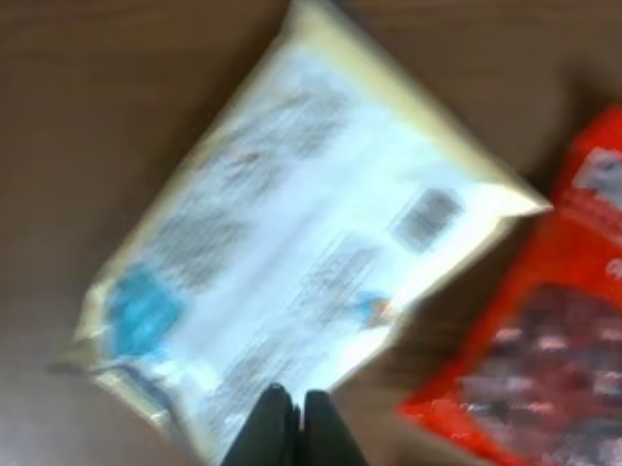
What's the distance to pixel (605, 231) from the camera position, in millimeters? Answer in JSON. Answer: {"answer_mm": 250}
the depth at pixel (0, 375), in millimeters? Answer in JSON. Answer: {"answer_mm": 332}
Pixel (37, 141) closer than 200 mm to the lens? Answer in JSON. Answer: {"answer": false}
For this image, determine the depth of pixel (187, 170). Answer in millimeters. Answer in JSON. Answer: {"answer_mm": 272}
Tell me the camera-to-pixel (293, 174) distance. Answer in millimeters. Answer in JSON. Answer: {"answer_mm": 259}
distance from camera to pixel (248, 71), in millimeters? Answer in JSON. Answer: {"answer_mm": 283}
